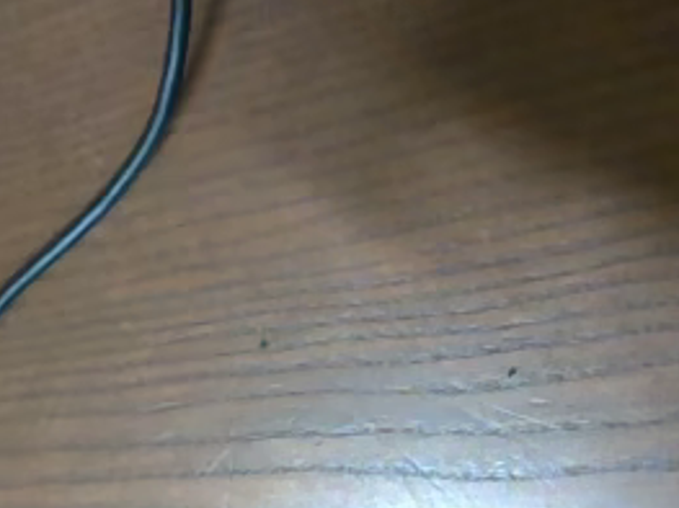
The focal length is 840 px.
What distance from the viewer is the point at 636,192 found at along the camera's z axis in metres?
0.177

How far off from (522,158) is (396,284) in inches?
1.49

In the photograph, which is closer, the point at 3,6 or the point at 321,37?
the point at 321,37

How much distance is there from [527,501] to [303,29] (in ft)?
0.381

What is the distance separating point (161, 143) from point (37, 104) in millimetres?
37

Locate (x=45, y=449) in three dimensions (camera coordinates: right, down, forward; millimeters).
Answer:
(-79, 52, 215)

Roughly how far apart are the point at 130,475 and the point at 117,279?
0.167 ft

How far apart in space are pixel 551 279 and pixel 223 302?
0.075 m

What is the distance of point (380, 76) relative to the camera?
0.189 metres

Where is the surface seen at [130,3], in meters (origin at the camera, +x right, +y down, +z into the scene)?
(-0.051, -0.060, 0.205)

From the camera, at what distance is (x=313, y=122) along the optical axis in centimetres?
19.4

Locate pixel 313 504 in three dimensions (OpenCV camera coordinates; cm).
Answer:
(-0.6, 6.0, 19.6)

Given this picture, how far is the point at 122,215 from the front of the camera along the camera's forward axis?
0.679 ft

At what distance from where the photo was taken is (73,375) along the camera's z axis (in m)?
0.212

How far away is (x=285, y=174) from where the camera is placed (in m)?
0.196

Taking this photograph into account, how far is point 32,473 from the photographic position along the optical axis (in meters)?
0.217

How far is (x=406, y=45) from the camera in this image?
188 millimetres

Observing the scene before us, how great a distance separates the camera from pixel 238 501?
20.1cm

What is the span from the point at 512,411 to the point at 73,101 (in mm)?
130

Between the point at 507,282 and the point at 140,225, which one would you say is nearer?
the point at 507,282

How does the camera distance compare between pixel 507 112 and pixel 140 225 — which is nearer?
pixel 507 112
